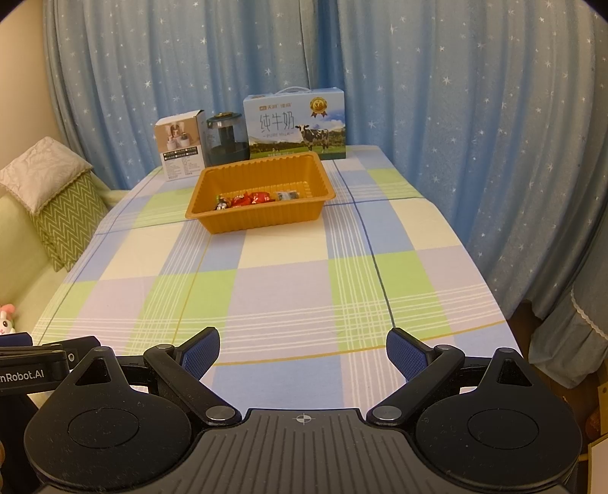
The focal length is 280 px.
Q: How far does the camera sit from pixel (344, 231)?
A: 0.512 m
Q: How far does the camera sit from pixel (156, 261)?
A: 0.484 m
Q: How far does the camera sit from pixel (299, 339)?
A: 0.342 m
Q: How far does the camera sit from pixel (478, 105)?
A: 0.731 m
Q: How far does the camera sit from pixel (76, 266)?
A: 0.487 m
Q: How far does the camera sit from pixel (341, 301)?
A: 0.384 m
